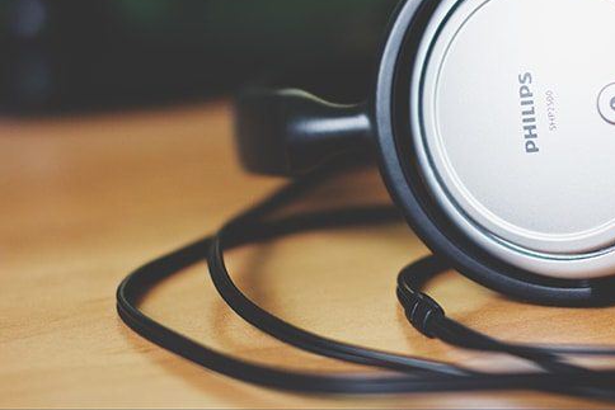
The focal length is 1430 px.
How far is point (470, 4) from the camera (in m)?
0.34
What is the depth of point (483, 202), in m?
0.34
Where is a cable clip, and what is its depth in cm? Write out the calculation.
Pixel: (421, 311)
Opposite edges: (398, 288), (433, 337)
Size in the image = sqrt((433 - 398)^2 + (337 - 288)^2) = 60 px
Real size ≈ 1.4 cm
Distance from the camera = focal length * real size / size in the image = 1430 * 1.4 / 60 = 33.4 cm
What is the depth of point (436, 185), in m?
0.35
